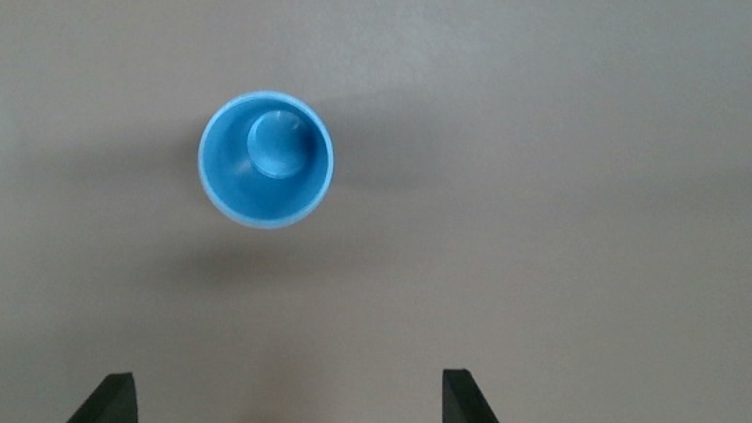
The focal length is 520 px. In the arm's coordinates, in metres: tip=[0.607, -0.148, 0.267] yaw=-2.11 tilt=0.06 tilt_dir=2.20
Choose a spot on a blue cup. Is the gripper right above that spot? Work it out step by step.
Blue cup: pixel (264, 151)
Going straight down, the gripper lands at: (314, 207)
Error right in the image: about -0.040 m
Error up in the image: about 0.047 m
Image right, in the arm's axes = (cos(yaw), sin(yaw)) = (cos(-2.11), sin(-2.11)) = (-0.513, -0.858)
Image up, in the arm's axes = (-sin(yaw), cos(yaw)) = (0.858, -0.513)
Move = error right * image right + error up * image up = -0.040 * (-0.513, -0.858) + 0.047 * (0.858, -0.513) = (0.061, 0.010) m
Target = tip + move = (0.607, -0.148) + (0.061, 0.010) = (0.668, -0.138) m
Distance to move = sqrt(0.061^2 + 0.010^2) = 0.062 m
Lined up (within 0.02 m)? 0.062 >= 0.02, so no
